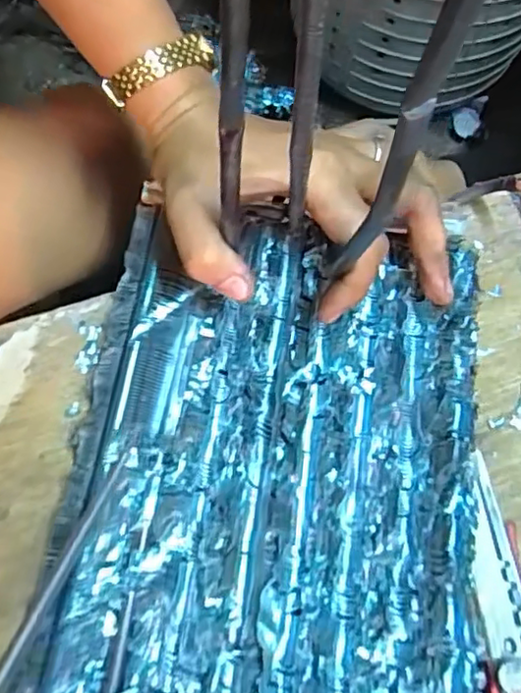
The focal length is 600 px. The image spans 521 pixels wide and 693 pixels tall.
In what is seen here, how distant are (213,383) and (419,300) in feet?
0.329

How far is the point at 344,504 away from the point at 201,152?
0.518ft

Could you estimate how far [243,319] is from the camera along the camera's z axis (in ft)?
0.917

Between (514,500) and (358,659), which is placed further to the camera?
(514,500)

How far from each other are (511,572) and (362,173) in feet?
0.575

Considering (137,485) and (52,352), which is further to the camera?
(52,352)

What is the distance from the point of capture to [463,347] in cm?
26.9

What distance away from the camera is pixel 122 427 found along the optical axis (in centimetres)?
27.2

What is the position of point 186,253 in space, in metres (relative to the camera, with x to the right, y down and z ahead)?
(-0.028, -0.037, 0.233)

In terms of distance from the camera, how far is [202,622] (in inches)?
10.33

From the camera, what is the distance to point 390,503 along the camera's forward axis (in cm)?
26.4

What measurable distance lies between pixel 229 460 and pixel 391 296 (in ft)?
0.326

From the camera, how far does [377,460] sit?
0.265 m

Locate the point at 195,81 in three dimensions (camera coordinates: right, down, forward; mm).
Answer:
(-31, -123, 262)

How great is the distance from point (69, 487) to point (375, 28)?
1.472 ft

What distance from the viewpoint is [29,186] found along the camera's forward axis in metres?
0.394

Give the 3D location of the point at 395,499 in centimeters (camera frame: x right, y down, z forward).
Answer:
(5.5, 5.8, 26.4)

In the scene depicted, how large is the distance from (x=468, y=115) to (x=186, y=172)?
1.770 ft

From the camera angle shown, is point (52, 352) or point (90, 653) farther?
point (52, 352)

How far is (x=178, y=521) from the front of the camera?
268mm

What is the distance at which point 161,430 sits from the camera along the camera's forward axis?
274 mm
